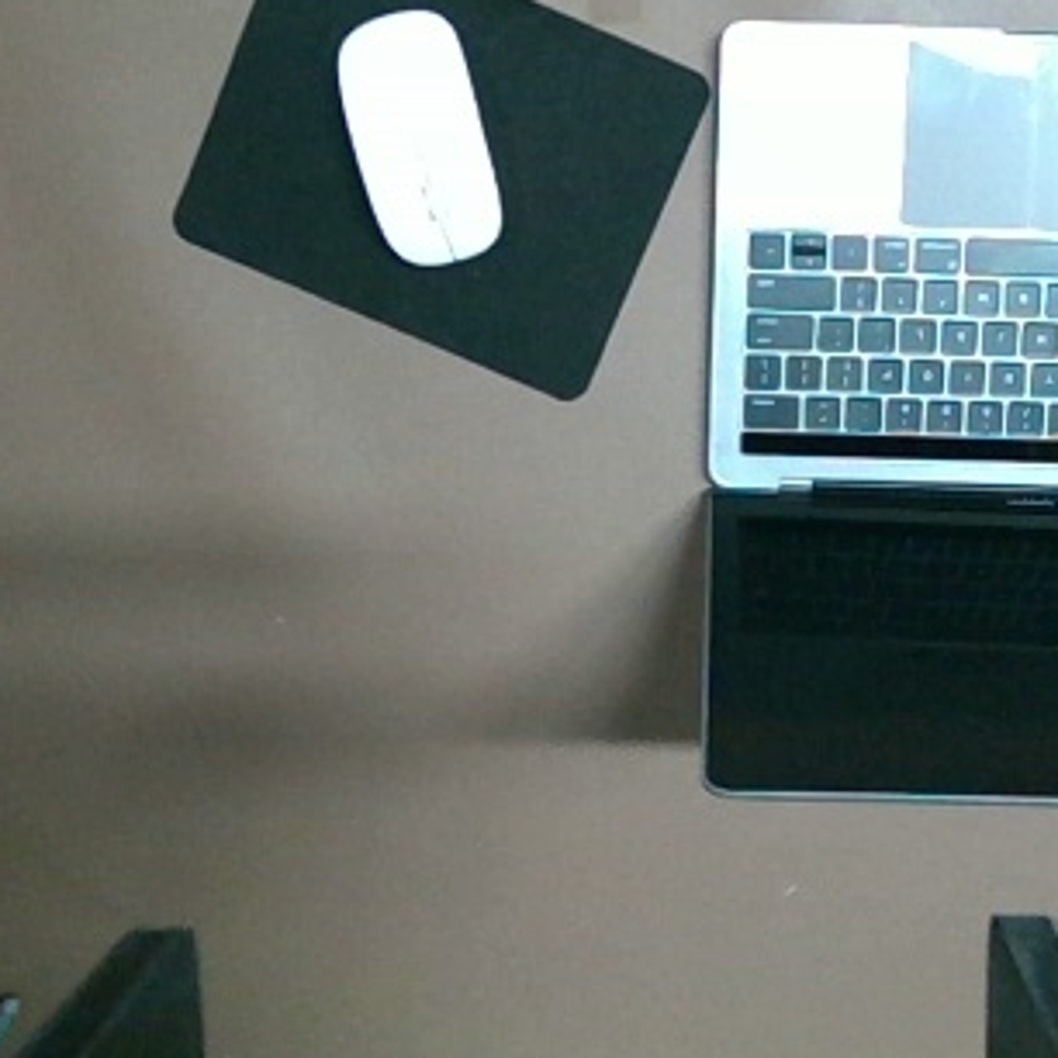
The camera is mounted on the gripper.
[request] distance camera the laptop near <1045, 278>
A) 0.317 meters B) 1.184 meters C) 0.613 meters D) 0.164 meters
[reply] C
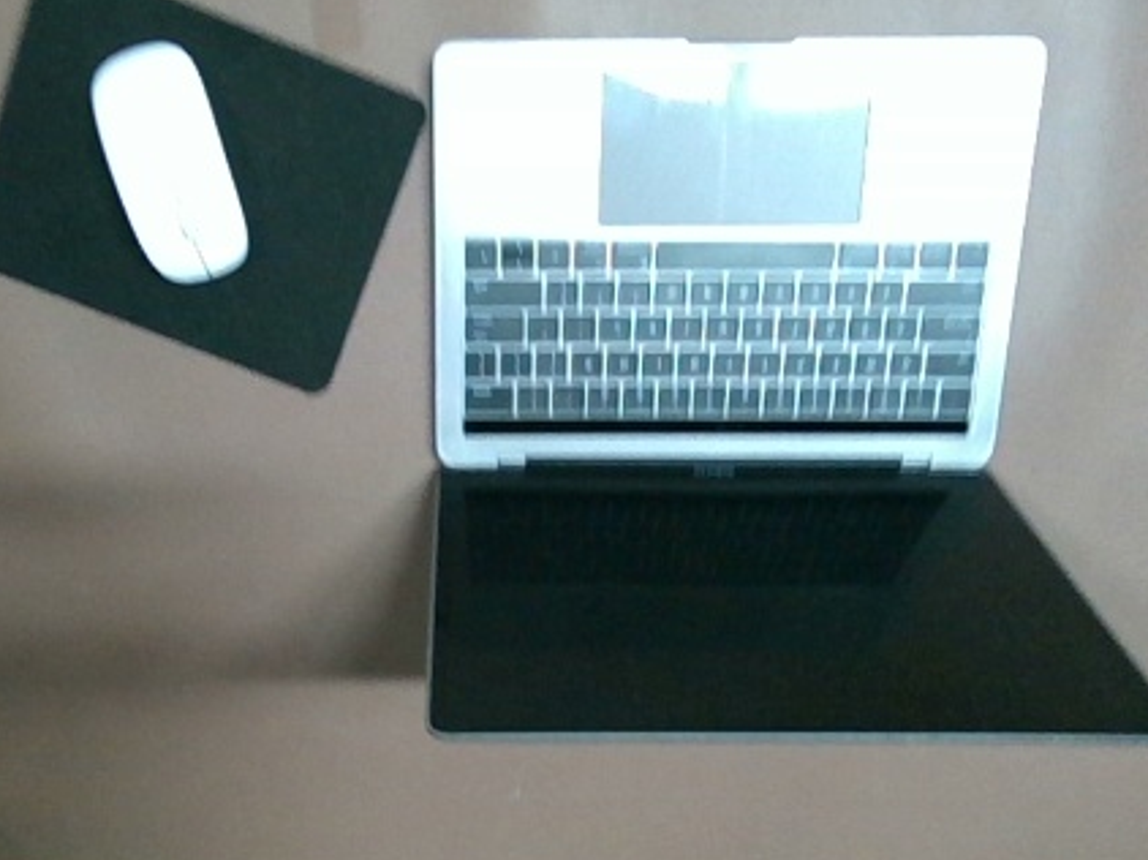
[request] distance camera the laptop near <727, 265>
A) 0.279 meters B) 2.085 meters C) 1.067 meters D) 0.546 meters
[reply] D
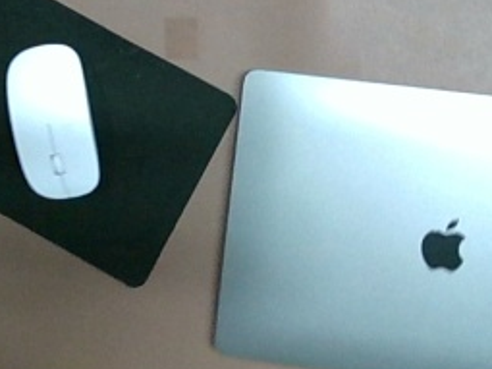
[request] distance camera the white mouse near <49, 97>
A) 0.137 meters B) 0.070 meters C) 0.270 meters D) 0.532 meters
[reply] D
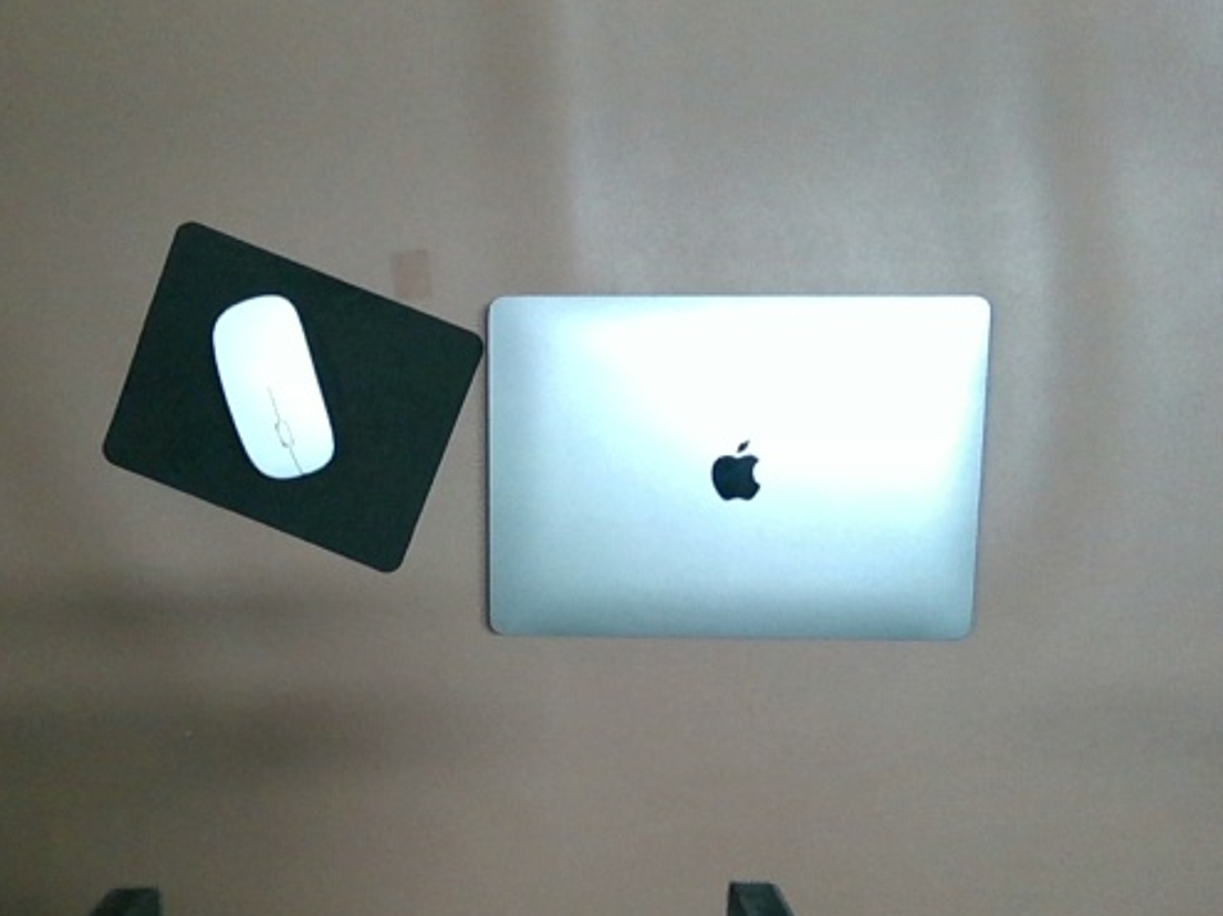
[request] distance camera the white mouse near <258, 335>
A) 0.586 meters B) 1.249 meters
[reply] A
